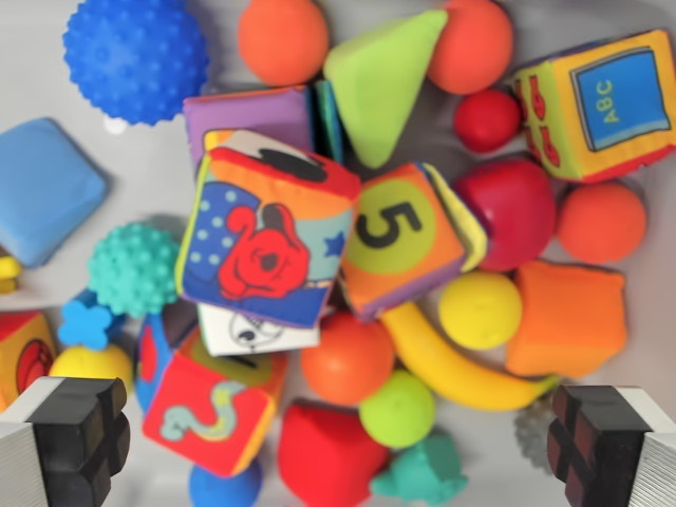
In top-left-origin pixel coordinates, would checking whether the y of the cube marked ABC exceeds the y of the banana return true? no
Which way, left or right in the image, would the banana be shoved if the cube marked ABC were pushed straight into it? left
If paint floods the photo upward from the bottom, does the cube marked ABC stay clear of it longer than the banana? yes
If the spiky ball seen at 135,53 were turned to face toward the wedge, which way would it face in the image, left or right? right
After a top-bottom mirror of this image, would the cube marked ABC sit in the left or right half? right
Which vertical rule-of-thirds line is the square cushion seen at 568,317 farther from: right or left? left
